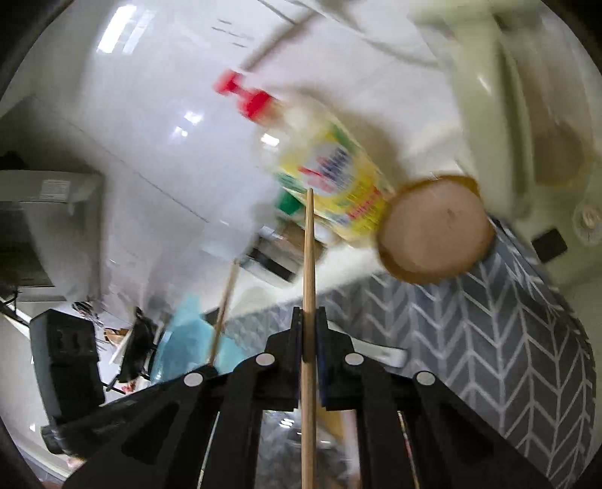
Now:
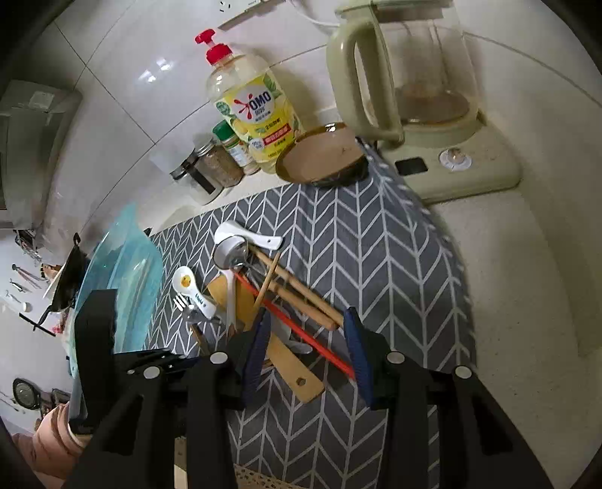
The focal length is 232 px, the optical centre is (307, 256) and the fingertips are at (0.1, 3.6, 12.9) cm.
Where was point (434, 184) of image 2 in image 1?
[574, 265]
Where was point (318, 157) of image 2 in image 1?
[421, 227]
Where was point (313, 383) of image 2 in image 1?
out of view
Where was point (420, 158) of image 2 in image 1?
[555, 228]
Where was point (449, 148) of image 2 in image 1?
[578, 206]
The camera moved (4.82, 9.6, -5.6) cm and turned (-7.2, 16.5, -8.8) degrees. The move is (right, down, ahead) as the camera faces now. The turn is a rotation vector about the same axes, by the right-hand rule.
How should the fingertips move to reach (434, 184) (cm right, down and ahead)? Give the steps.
Match in image 1: (574, 265)
Lens distortion: too large to triangulate
Depth ≈ 19.7 cm
Right of the camera ≈ 12.6 cm
Down from the camera ≈ -7.2 cm
From the fingertips = (right, down, depth) − fingertips = (12.6, -7.2, 19.7) − (0.1, 3.6, 12.9) = (12.5, -10.8, 6.8) cm
Between the fingers? no
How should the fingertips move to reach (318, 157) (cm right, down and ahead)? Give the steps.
Match in image 1: (421, 227)
Lens distortion: too large to triangulate
Depth ≈ 32.0 cm
Right of the camera ≈ 1.7 cm
Down from the camera ≈ -14.6 cm
From the fingertips = (right, down, depth) − fingertips = (1.7, -14.6, 32.0) − (0.1, 3.6, 12.9) = (1.6, -18.2, 19.1) cm
Between the fingers? no
